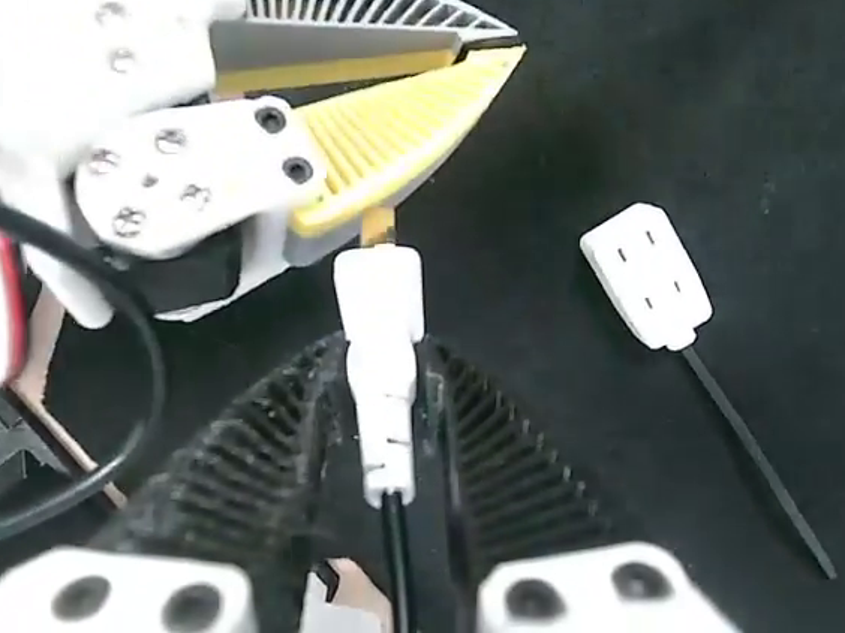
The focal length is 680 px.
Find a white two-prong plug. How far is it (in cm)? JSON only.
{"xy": [381, 343], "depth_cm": 12.8}
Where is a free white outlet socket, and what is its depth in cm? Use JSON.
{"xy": [644, 276], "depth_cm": 24.9}
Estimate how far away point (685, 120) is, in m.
0.258
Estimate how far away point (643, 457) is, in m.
0.274
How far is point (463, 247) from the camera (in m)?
0.262
